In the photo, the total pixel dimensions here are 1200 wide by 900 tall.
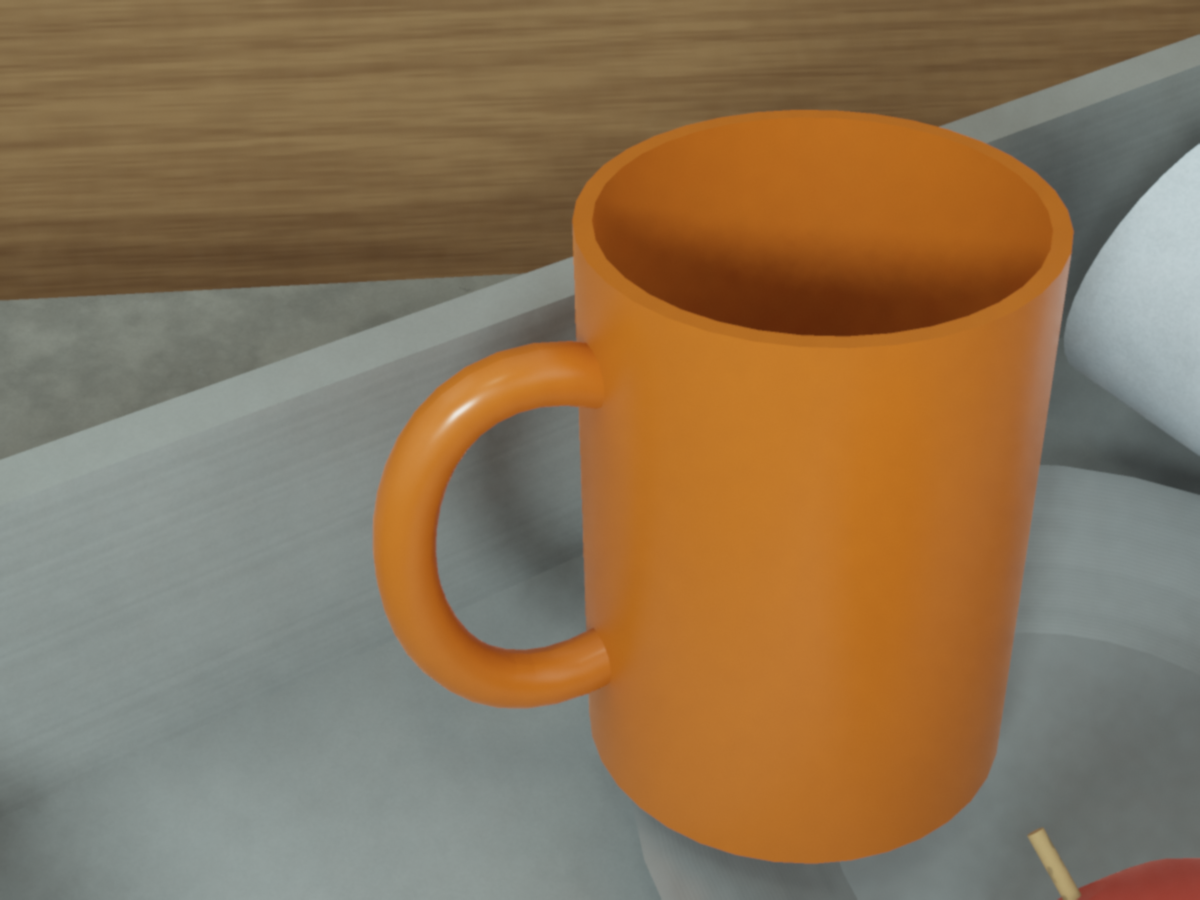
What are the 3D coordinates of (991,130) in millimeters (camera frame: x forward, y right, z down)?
(403, 88, -72)

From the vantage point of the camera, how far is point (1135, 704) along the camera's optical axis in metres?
0.364

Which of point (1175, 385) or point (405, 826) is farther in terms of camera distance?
point (1175, 385)

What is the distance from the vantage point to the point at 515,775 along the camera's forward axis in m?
0.346

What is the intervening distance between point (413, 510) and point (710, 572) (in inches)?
1.81

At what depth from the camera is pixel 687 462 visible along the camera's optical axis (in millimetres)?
263

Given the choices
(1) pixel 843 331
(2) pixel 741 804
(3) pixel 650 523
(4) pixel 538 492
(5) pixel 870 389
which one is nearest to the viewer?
(5) pixel 870 389

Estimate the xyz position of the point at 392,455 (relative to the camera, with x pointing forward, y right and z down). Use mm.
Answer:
(271, -31, 1)

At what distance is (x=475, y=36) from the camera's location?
2.155ft

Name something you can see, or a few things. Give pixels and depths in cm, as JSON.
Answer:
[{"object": "mug", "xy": [776, 475], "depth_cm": 25.7}]

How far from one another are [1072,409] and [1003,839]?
5.60 inches

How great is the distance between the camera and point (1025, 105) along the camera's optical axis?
412mm

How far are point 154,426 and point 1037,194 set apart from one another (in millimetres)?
151

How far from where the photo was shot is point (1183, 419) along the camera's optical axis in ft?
1.254

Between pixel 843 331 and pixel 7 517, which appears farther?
pixel 843 331

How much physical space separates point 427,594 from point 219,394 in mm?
61

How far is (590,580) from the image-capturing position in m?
0.304

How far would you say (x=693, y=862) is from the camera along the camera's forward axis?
0.313 metres
